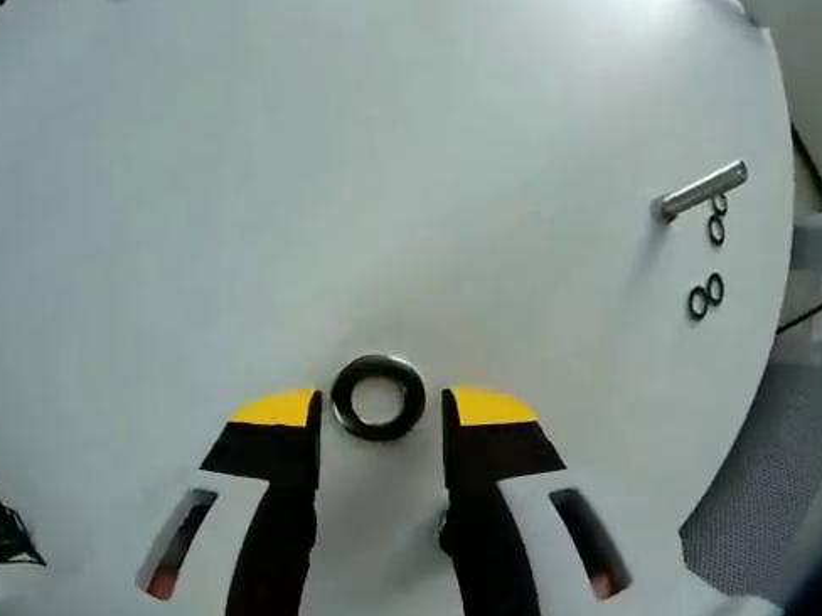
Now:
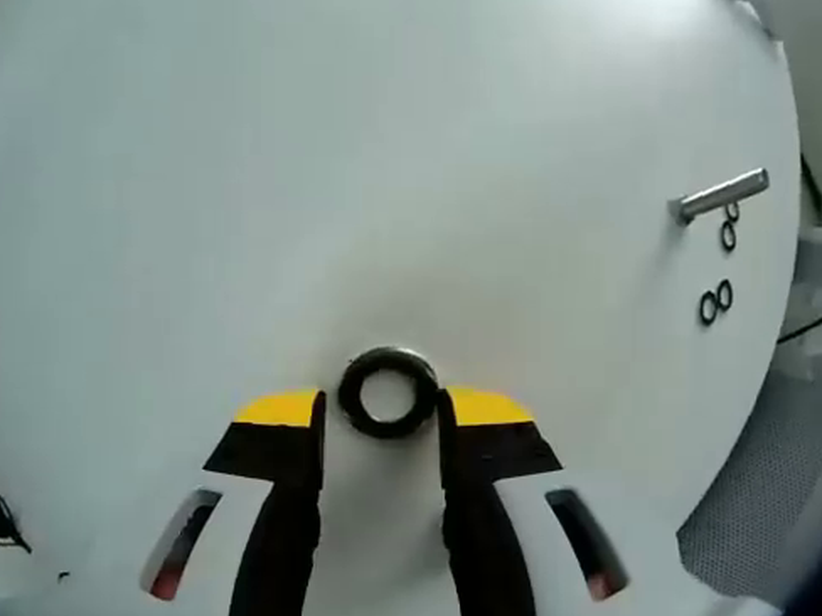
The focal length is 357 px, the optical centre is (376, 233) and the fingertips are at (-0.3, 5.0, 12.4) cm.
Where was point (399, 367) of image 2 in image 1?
[388, 373]
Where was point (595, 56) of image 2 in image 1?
[576, 61]
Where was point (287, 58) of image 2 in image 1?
[280, 81]
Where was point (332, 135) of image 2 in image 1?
[322, 156]
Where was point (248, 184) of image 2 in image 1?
[245, 205]
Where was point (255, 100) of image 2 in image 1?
[250, 123]
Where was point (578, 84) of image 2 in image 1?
[558, 92]
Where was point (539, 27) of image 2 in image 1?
[521, 37]
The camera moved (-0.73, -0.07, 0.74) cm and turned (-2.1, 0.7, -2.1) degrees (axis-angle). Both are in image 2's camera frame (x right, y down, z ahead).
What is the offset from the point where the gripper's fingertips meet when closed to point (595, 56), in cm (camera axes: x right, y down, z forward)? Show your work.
Same point in image 1: (576, 61)
Lens distortion: too large to triangulate
Estimated depth ≈ 14.9 cm
Right of the camera ≈ 11.9 cm
Down from the camera ≈ -9.6 cm
Offset = (right, down, depth) − fingertips = (11.9, -9.6, 14.9) − (-0.3, 5.0, 12.4) = (12.2, -14.6, 2.5) cm
Between the fingers? no
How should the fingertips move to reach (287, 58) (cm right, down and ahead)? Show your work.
Same point in image 1: (280, 81)
Lens distortion: too large to triangulate
Estimated depth ≈ 14.7 cm
Right of the camera ≈ -4.1 cm
Down from the camera ≈ -8.1 cm
Offset = (right, down, depth) − fingertips = (-4.1, -8.1, 14.7) − (-0.3, 5.0, 12.4) = (-3.8, -13.1, 2.3) cm
Between the fingers? no
